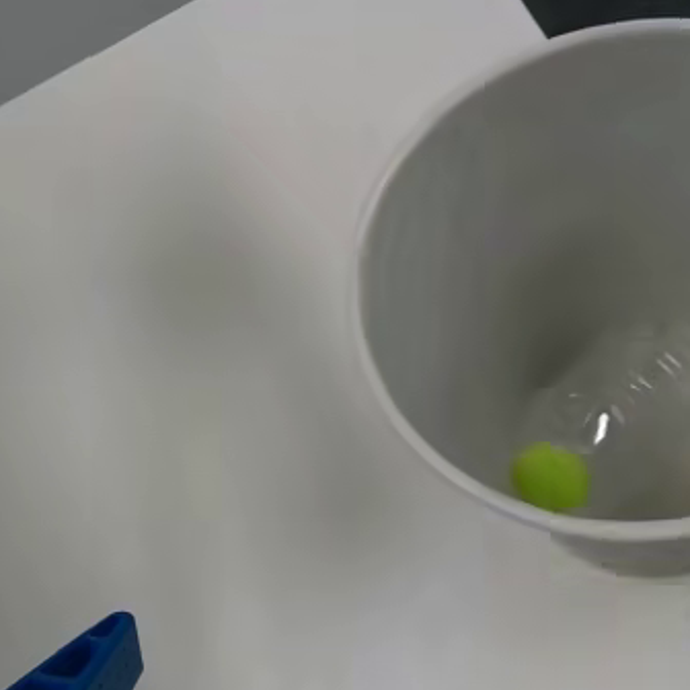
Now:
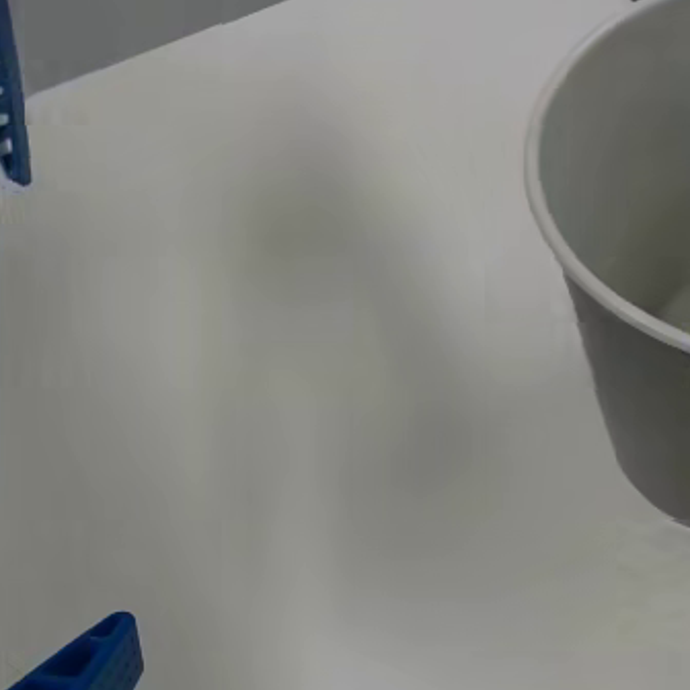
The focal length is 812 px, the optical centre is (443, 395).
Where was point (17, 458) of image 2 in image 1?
out of view
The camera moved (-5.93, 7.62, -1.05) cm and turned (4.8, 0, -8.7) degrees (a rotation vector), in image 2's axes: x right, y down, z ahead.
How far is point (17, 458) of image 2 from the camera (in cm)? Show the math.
Same point in image 1: out of view, so can't triangulate
Estimated depth ~ 59.1 cm
